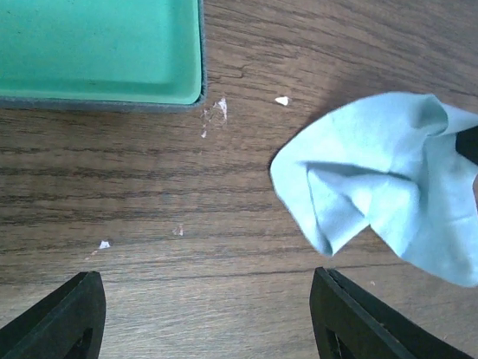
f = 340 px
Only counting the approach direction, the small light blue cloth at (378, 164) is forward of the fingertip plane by 11.5 centimetres.
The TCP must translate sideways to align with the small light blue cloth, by 10.4 centimetres to the right.
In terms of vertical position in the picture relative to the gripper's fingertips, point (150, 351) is further down.
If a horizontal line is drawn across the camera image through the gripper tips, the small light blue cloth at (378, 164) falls above it.
